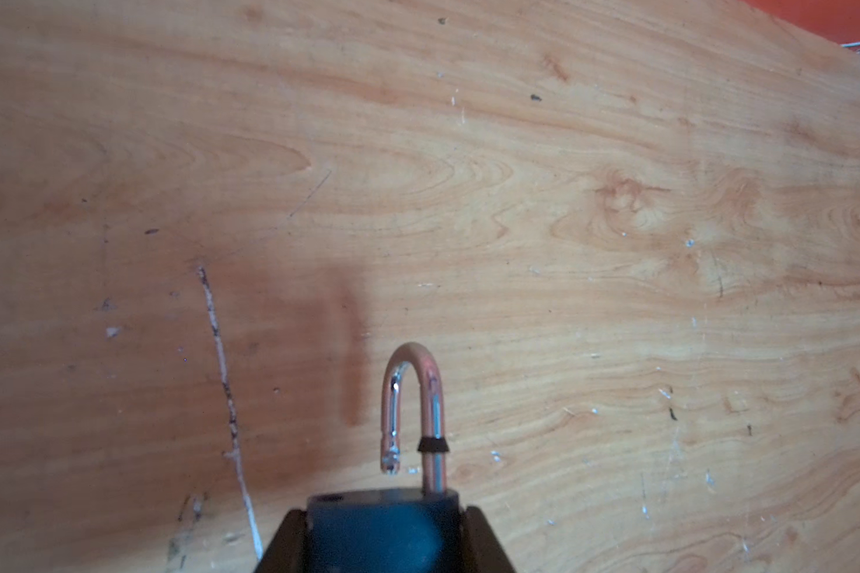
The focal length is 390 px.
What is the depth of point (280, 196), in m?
0.14
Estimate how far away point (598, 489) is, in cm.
17.5
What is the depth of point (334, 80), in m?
0.15
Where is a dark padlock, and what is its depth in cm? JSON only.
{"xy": [384, 538], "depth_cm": 9.0}
